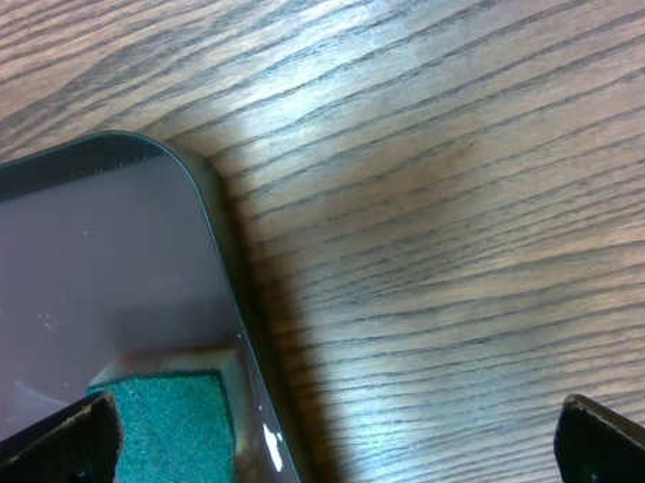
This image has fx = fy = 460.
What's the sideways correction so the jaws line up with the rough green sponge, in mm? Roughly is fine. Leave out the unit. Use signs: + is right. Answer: -63
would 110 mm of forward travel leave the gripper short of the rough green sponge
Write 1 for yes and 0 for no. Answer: 0
